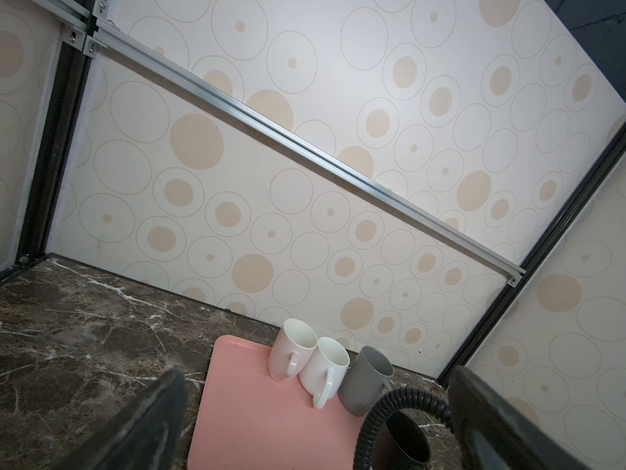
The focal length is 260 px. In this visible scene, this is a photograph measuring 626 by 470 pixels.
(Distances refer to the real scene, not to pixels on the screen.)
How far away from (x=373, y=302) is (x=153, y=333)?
56.4 cm

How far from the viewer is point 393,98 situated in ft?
1.948

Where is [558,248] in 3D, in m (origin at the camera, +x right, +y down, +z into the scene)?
(0.743, 0.039, 0.784)

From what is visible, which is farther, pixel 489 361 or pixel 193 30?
pixel 489 361

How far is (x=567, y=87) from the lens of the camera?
0.657m

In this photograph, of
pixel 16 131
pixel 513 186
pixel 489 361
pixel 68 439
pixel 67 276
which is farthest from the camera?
pixel 489 361

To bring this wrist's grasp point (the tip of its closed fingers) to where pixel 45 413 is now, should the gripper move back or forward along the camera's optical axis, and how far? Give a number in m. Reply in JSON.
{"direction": "forward", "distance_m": 0.233}

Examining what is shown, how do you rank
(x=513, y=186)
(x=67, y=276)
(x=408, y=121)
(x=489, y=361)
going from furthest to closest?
(x=489, y=361) > (x=513, y=186) > (x=408, y=121) > (x=67, y=276)

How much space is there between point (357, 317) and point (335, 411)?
0.283 m

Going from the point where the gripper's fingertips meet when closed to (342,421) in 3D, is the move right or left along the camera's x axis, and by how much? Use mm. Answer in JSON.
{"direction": "right", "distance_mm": 61}

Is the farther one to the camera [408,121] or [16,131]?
[408,121]

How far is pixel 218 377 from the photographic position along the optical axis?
0.484 meters

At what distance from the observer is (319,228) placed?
0.679m

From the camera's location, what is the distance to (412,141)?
637 mm

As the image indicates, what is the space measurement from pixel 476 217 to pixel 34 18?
0.979m

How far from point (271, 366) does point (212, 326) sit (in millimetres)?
158

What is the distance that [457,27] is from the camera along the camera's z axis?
56.2 cm

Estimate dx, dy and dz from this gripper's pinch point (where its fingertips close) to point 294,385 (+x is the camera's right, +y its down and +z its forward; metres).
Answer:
(-0.039, 0.247, 0.463)

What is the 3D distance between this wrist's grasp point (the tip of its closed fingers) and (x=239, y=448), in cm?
40.8

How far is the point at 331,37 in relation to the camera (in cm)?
53.3

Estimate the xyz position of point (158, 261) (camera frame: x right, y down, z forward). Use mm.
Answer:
(-365, 57, 625)

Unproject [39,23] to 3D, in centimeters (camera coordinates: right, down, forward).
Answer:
(-41.2, -29.9, 39.8)

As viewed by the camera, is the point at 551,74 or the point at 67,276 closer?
the point at 67,276

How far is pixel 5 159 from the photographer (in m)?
0.432

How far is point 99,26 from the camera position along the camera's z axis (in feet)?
1.465

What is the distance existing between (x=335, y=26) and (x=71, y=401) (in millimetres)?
724

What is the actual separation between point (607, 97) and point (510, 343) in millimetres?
687
